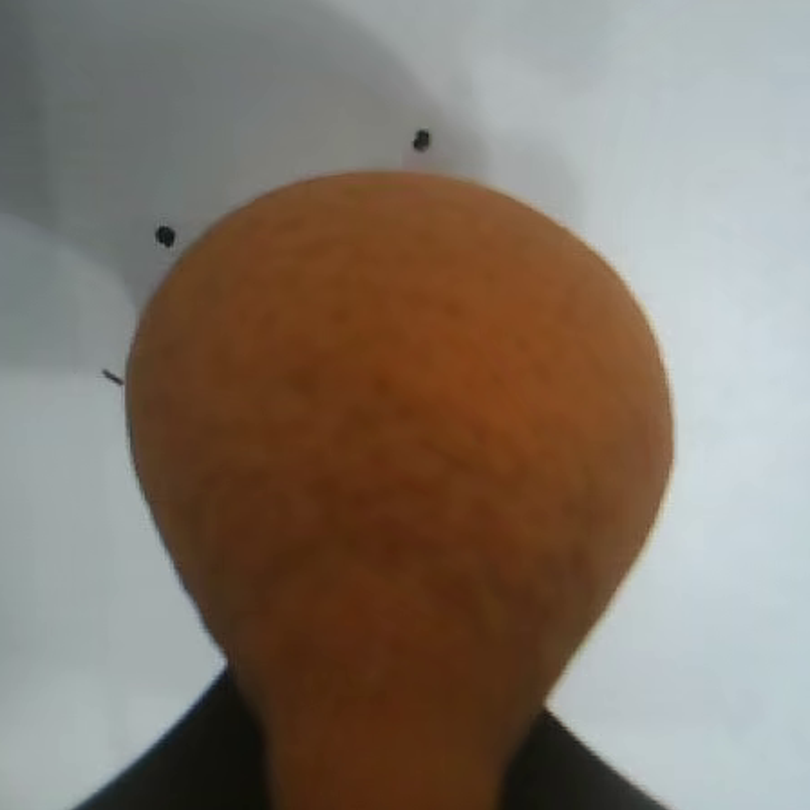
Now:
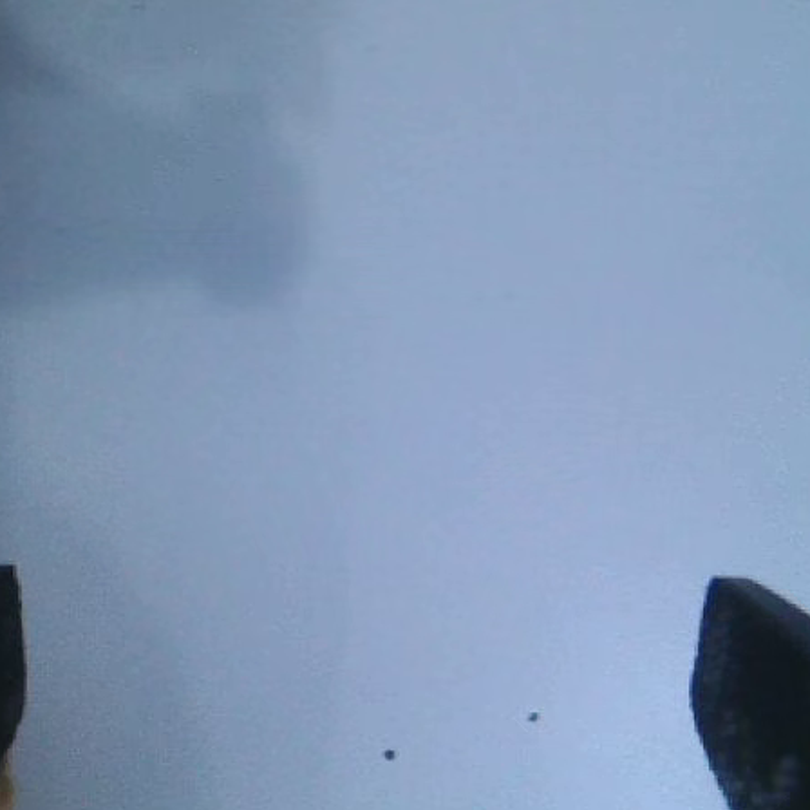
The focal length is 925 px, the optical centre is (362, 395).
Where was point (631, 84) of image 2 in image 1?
out of view
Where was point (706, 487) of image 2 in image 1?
out of view
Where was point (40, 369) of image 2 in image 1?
out of view
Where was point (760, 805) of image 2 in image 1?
on the gripper
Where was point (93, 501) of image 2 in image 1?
out of view
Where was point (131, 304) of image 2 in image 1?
out of view
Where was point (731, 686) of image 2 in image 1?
on the gripper
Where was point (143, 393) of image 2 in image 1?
out of view
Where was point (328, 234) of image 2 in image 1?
out of view
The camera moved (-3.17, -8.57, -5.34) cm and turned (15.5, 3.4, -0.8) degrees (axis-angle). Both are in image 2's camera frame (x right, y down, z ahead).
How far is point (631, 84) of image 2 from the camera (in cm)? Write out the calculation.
Match in image 1: out of view, so can't triangulate
Depth ~ 30.3 cm
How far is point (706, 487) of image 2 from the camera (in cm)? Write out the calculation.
Match in image 1: out of view, so can't triangulate
Depth ~ 30.0 cm
